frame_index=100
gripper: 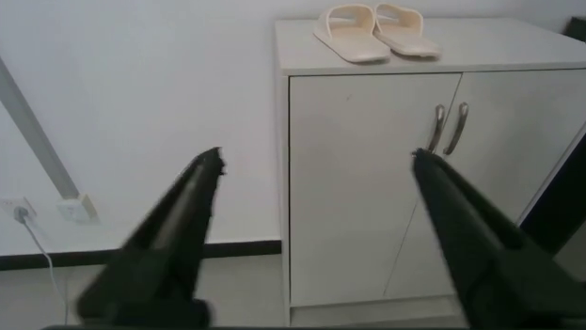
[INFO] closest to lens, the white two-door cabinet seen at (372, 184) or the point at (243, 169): white two-door cabinet seen at (372, 184)
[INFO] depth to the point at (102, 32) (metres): 0.54
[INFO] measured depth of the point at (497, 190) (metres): 0.52
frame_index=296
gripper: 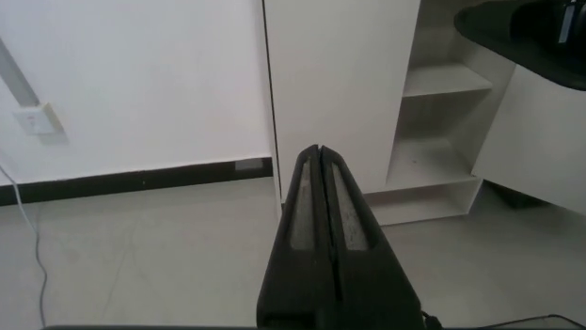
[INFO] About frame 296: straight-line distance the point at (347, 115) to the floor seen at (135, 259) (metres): 0.56
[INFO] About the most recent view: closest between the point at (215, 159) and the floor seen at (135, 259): floor seen at (135, 259)
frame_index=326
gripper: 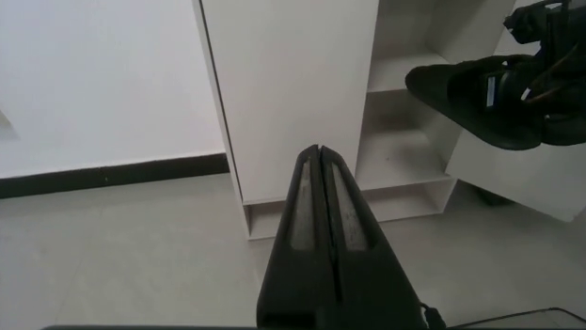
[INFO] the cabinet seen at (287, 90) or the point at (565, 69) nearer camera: point at (565, 69)
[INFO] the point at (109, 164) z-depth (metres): 0.75
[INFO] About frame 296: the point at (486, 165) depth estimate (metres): 0.63
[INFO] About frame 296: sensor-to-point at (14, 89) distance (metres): 0.63
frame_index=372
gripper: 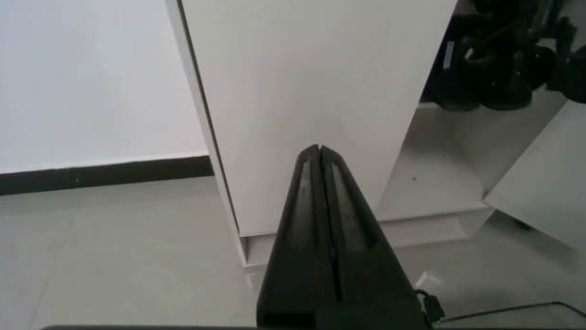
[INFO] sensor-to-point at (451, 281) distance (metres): 0.56
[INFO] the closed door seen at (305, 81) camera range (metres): 0.27
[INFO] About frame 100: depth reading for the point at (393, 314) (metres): 0.82
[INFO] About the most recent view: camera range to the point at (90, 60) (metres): 0.48
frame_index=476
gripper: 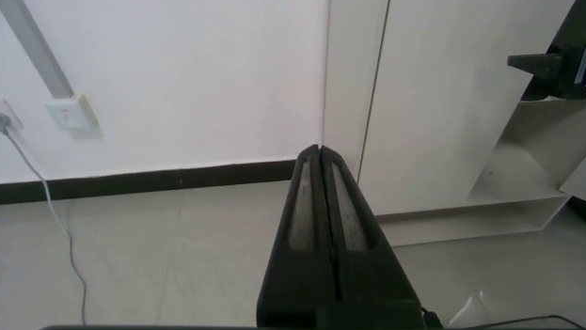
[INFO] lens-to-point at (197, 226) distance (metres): 0.68
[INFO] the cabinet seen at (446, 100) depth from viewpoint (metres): 0.41
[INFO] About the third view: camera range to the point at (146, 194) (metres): 0.76
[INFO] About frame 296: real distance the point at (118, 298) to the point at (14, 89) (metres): 0.48
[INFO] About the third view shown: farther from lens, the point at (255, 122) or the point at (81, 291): point at (81, 291)
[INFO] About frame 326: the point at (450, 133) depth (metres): 0.61
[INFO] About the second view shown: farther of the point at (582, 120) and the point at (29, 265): point at (29, 265)
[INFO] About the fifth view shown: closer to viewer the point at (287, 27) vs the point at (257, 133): point at (287, 27)
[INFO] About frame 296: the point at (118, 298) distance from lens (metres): 0.62
